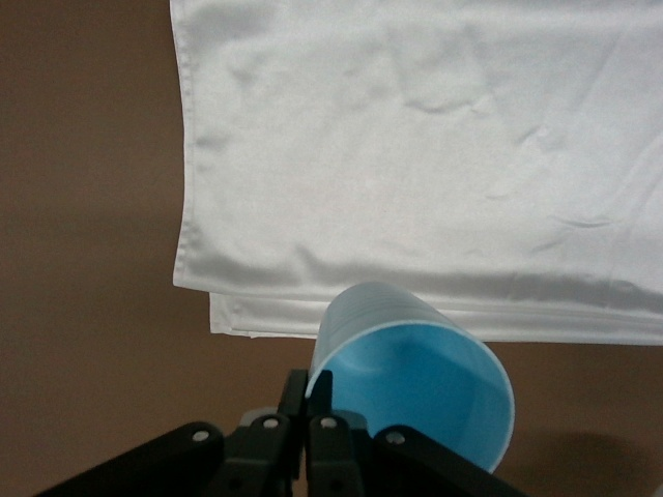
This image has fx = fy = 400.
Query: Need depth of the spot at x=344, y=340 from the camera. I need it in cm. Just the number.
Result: 14.1
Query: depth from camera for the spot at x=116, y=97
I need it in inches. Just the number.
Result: 16.4
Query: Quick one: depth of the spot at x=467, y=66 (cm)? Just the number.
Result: 37.9
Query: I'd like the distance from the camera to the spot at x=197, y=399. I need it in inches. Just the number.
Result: 17.7
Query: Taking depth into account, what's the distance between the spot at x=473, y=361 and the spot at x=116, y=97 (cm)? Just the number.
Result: 43.2
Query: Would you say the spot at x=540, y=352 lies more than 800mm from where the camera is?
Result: No
